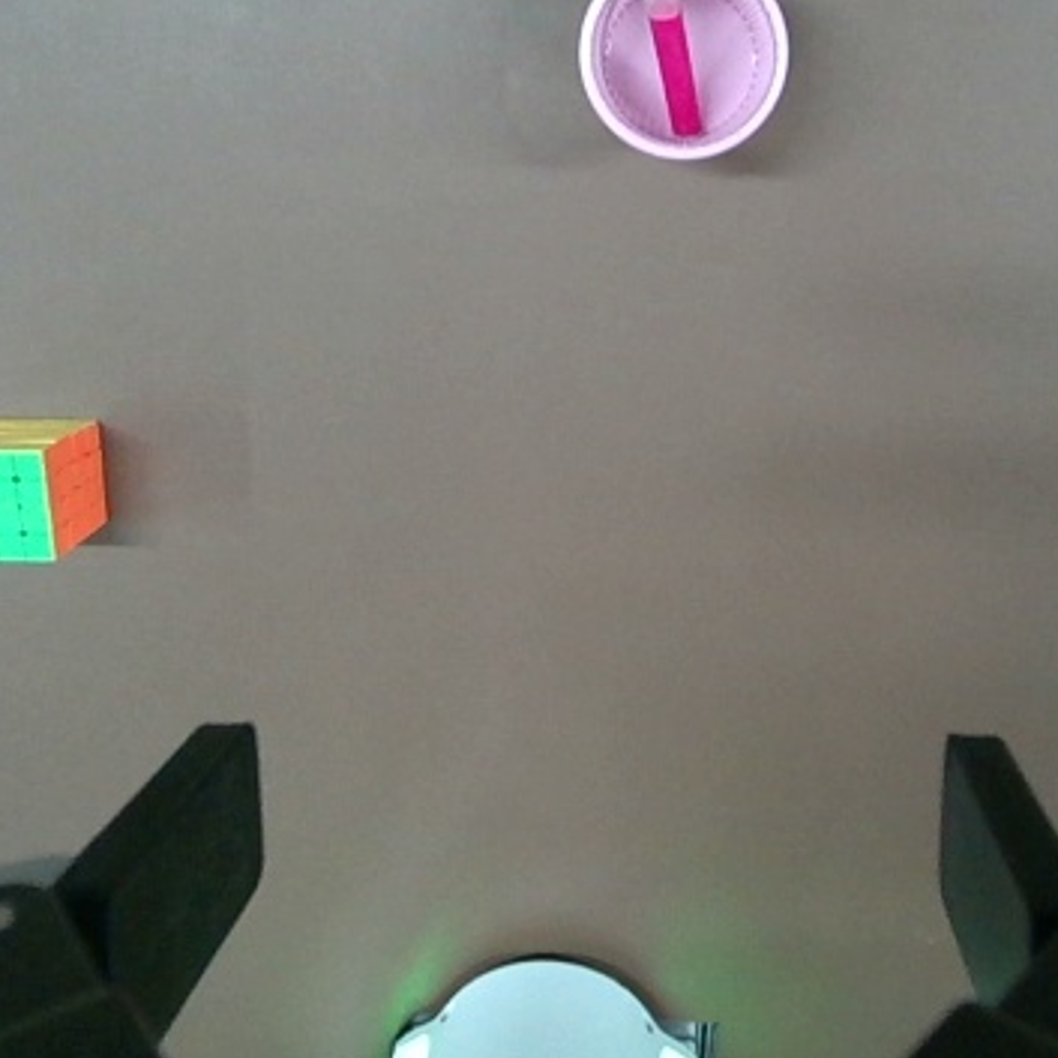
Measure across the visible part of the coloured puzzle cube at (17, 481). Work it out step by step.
True span ≈ 7.2 cm
Opposite edges: (17, 421), (17, 558)
Span in pixels = 558 − 421 = 137 px
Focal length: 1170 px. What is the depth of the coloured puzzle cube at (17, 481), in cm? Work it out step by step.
Distance from the camera = focal length × true span ÷ span in pixels = 1170 × 7.2 ÷ 137 = 61.5 cm
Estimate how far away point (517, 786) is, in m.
0.68
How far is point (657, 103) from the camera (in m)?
0.59
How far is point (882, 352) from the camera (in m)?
0.63
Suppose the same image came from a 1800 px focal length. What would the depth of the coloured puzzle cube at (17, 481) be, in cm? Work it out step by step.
Distance from the camera = focal length × true span ÷ span in pixels = 1800 × 7.2 ÷ 137 = 94.6 cm
